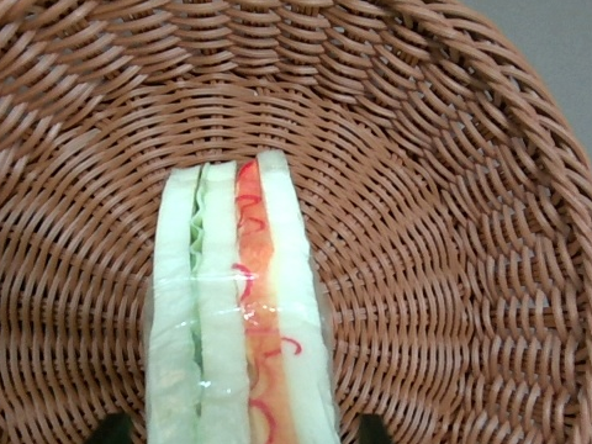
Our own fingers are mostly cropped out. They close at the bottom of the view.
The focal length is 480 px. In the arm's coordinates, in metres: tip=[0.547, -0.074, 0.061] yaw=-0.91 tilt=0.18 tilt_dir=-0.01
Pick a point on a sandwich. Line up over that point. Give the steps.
Sandwich: at (241, 384)
Spot straight below the gripper: (247, 430)
Gap right in the picture ≈ -0.003 m
Gap up in the picture ≈ 0.024 m
Picture right, in the arm's axes = (cos(yaw), sin(yaw)) = (cos(-0.91), sin(-0.91)) = (0.614, -0.790)
Picture up, in the arm's axes = (-sin(yaw), cos(yaw)) = (0.790, 0.614)
Move = gap right × picture right + gap up × picture up = -0.003 × (0.614, -0.790) + 0.024 × (0.790, 0.614) = (0.017, 0.017) m
New position = tip + move = (0.547, -0.074) + (0.017, 0.017) = (0.564, -0.057) m
Length of the move = √(0.017² + 0.017²) = 0.024 m
Lined up already (within 0.02 m)? 0.024 ≥ 0.02, so no
